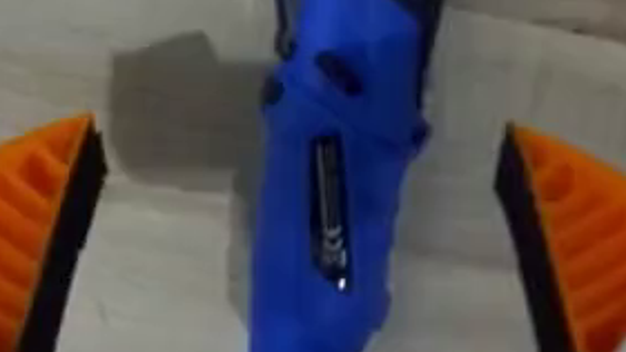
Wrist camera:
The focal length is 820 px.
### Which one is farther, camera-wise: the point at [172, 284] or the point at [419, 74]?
point at [172, 284]

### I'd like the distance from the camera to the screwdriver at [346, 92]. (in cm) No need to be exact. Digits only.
26

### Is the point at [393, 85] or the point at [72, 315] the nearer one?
point at [393, 85]

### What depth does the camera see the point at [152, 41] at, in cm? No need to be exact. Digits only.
29

